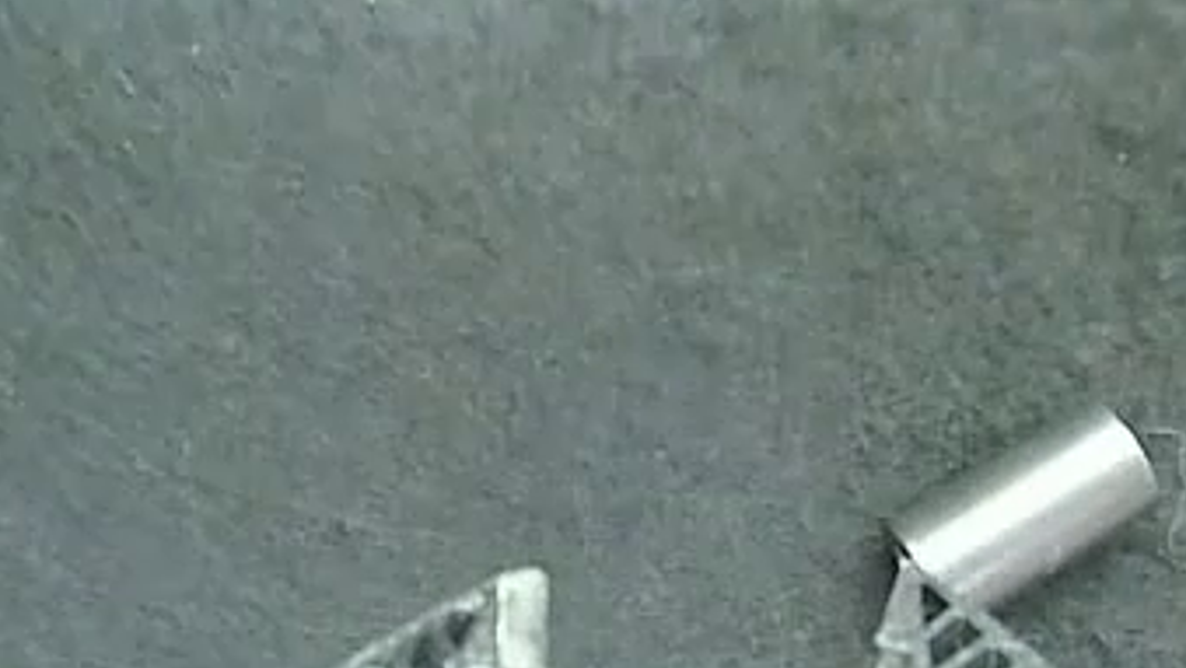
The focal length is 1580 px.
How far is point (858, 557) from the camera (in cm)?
21.8
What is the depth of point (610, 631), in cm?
21.6
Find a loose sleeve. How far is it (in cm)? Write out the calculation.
Position in the image: (1019, 505)
Endpoints: (999, 460), (1057, 568)
Size in pixels = √((1057 - 999)² + (568 - 460)²) = 123 px
Real size ≈ 1.6 cm
Depth = focal length · real size / size in pixels = 1580 · 1.6 / 123 = 20.6 cm
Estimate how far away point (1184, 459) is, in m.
0.220
